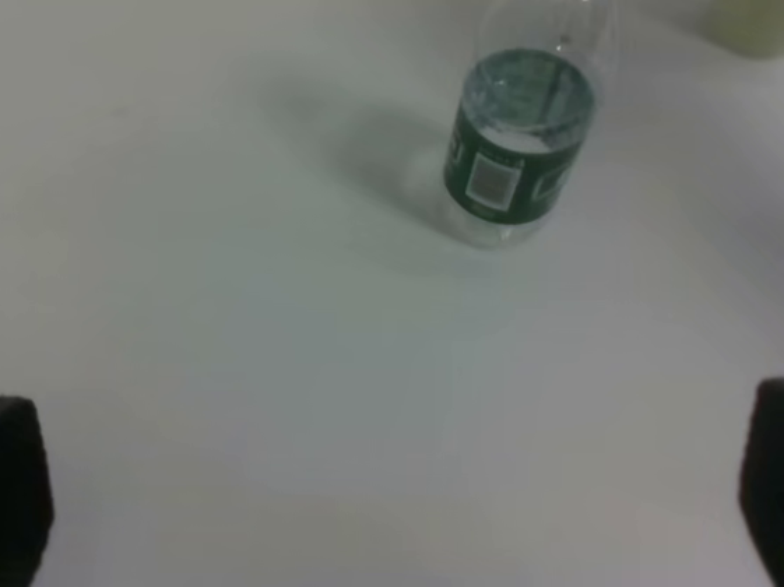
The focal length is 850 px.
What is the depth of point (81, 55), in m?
0.49
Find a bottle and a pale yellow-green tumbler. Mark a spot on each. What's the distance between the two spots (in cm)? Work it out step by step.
Bottle: pixel (540, 76), depth ≈ 33.3 cm
Pale yellow-green tumbler: pixel (748, 3), depth ≈ 47.6 cm
Difference in the image plane ≈ 16.4 cm
Depth difference = 47.6 - 33.3 = 14.3 cm
Straight-line distance = √(difference in the image plane² + depth difference²) = √(16.4² + 14.3²) = 21.8 cm
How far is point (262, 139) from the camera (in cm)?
45.2
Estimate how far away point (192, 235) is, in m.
0.41
